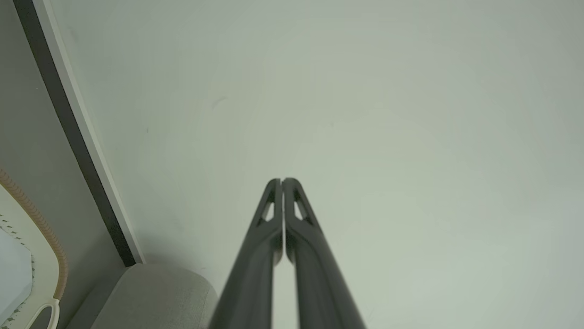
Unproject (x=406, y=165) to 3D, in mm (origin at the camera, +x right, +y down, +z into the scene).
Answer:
(277, 3, 643)

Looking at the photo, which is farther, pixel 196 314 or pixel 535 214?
pixel 535 214

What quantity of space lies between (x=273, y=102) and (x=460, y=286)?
86.8 cm

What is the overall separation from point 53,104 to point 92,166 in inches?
6.42

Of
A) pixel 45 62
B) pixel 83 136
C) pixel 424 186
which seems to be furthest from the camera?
pixel 424 186

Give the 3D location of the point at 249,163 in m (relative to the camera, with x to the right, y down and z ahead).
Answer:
(-0.104, -0.003, 0.629)

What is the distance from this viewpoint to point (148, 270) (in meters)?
0.661

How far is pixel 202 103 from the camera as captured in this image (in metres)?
0.549

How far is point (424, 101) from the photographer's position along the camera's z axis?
0.562 meters

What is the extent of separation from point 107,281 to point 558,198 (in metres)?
1.198

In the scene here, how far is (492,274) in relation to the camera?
835 millimetres

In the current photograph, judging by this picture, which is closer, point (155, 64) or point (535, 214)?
point (155, 64)

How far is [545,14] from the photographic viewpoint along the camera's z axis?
18.71 inches

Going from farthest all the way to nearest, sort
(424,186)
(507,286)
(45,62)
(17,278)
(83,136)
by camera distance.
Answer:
(507,286) → (424,186) → (83,136) → (45,62) → (17,278)

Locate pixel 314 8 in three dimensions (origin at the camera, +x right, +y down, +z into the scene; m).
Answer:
(0.041, -0.282, 0.467)

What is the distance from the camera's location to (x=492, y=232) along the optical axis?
0.746m

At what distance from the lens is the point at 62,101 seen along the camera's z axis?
0.523 meters

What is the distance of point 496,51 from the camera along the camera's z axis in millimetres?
512

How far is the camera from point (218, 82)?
52.6cm

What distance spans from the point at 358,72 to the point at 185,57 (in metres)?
0.346

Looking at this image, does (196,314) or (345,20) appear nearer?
(345,20)

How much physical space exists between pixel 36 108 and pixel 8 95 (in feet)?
0.207

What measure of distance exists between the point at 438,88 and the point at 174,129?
1.890 feet
